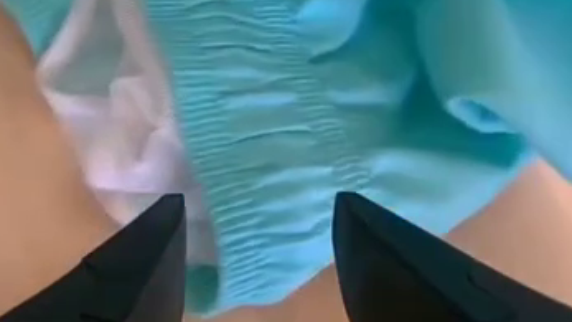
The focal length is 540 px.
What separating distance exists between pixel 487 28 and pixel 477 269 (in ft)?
0.404

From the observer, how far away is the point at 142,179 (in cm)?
15.6

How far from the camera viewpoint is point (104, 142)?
0.508 ft

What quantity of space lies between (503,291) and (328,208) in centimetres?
9.6

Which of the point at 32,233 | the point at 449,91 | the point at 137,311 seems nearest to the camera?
the point at 137,311

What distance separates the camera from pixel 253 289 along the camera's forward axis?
6.17 inches

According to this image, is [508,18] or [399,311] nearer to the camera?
[399,311]

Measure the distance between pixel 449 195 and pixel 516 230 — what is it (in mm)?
53

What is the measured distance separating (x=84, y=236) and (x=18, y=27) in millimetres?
72

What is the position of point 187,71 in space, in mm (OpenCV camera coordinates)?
(-29, -26, 155)

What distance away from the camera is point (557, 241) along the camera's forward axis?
240 millimetres

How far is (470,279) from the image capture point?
0.072 meters

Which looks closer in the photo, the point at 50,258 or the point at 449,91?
the point at 50,258

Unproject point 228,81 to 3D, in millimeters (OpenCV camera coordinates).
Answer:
(-17, -24, 159)

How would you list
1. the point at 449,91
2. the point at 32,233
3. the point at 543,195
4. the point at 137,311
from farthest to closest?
the point at 543,195 → the point at 449,91 → the point at 32,233 → the point at 137,311

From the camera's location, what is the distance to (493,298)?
68 millimetres

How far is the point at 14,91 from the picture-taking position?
0.150m

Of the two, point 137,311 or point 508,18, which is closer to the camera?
point 137,311

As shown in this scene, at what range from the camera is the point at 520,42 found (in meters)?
0.181

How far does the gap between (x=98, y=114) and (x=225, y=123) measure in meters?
0.038

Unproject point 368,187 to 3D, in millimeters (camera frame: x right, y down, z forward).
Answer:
(25, 8, 175)

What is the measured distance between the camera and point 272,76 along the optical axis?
0.538 ft
